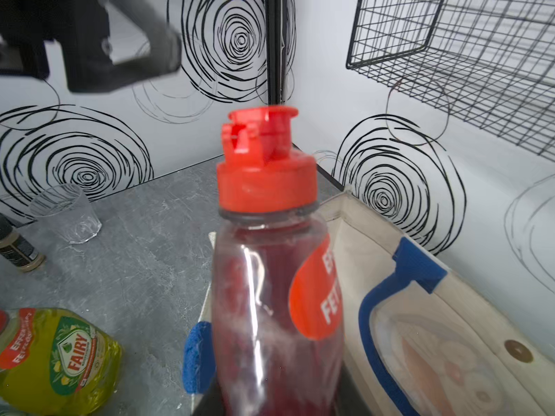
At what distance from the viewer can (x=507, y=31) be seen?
0.859ft

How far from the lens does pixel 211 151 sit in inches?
28.81

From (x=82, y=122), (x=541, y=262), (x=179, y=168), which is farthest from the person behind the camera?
(x=179, y=168)

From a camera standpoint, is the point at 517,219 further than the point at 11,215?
No

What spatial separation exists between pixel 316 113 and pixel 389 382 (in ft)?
1.88

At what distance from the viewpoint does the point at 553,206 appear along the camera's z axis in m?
0.30

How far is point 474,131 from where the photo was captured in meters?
0.35

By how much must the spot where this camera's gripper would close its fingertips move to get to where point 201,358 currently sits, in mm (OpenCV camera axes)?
(-48, 36, 48)

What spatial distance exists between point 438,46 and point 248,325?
416 mm

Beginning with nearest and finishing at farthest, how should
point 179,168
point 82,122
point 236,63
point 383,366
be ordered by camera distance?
point 383,366, point 82,122, point 236,63, point 179,168

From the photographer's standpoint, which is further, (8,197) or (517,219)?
(8,197)

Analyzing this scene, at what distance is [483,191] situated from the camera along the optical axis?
367mm

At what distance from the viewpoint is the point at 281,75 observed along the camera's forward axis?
2.282ft

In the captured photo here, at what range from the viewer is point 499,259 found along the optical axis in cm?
37.7

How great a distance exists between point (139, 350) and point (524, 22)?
62.5 centimetres

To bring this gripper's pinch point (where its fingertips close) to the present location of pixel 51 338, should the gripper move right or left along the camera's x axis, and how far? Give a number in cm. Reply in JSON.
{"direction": "left", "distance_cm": 24.1}

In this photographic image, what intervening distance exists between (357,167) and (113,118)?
1.953 ft

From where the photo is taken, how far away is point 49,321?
0.829 ft

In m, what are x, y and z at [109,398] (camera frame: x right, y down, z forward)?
(-0.228, 0.241, 0.319)

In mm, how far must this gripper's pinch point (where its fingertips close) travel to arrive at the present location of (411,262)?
142

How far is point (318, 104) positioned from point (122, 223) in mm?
548

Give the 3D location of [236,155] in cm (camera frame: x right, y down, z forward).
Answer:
(-1.1, -1.3, 6.1)

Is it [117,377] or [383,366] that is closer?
[383,366]

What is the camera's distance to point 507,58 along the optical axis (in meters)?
0.27

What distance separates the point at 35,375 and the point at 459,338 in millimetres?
387

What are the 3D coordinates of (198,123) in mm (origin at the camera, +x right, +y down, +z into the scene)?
(-224, -224, 663)

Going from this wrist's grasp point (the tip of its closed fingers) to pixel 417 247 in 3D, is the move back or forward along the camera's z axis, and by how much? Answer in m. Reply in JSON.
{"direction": "forward", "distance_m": 0.093}
